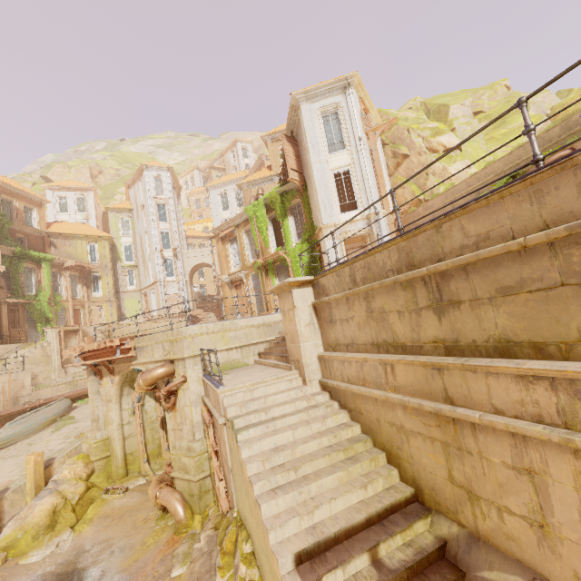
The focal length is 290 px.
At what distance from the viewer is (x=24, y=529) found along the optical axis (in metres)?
10.2

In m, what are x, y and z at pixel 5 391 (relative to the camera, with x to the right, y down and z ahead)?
(-17.54, 6.24, 17.91)

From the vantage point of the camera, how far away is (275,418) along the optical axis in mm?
6785

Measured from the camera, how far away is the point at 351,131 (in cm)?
1711

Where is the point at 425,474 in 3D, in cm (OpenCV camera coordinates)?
(230, 313, 495)

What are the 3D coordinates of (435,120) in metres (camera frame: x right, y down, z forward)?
(11.91, -14.00, 23.89)

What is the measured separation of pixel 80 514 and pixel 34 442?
23.2ft

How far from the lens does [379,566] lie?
13.8 feet

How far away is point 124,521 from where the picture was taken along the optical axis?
10.6 meters

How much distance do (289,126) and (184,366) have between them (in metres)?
17.6

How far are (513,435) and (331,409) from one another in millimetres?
4104

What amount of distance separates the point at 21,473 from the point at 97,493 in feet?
11.4

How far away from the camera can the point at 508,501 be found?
3.72 metres

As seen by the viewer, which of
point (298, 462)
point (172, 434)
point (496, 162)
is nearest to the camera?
point (298, 462)

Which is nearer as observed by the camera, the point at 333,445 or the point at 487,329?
the point at 487,329

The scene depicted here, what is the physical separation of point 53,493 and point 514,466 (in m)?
15.5

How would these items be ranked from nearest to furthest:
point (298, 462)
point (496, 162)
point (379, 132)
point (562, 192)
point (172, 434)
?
point (562, 192), point (298, 462), point (172, 434), point (496, 162), point (379, 132)

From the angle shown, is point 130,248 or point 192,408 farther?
point 130,248

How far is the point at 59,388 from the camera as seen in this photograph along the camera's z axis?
21.2 m

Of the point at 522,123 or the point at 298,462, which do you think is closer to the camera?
the point at 298,462

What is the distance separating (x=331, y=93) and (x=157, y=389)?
18681mm

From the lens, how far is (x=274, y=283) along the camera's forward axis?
22.0m

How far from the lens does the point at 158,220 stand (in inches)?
1545
